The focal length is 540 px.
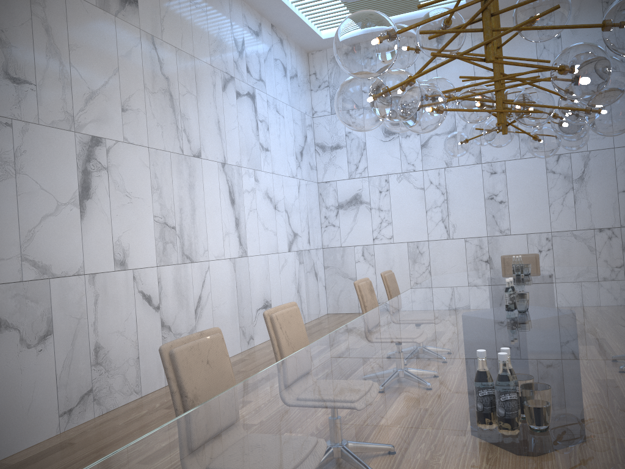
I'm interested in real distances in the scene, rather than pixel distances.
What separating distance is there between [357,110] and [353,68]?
12.9 inches

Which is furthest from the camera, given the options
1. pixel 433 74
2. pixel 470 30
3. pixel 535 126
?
pixel 433 74

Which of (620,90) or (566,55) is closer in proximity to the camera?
(566,55)

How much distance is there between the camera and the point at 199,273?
637 cm

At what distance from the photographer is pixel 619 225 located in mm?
8498

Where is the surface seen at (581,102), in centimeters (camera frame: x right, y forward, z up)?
(150, 301, 74)

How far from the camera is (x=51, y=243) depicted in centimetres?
441

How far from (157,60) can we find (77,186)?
1.95 meters

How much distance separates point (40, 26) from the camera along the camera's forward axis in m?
4.47

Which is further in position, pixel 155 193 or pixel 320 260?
pixel 320 260

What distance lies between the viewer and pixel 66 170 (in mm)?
4613

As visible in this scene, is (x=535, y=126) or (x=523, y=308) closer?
(x=523, y=308)

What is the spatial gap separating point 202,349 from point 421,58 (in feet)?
27.3

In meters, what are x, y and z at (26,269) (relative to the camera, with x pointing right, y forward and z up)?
(-2.20, 4.17, -0.27)

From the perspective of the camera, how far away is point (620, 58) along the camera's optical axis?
8455 millimetres

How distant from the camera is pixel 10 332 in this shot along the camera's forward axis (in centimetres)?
401

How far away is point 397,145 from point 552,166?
261 centimetres

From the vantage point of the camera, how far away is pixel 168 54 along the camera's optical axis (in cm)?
611

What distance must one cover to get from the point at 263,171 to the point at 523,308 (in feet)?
17.6

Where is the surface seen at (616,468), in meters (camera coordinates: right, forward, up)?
(0.67, 1.20, -0.52)

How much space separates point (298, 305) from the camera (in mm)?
9038

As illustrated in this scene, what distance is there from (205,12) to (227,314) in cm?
388

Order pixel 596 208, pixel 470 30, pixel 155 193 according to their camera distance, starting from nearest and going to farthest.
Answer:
pixel 470 30 → pixel 155 193 → pixel 596 208
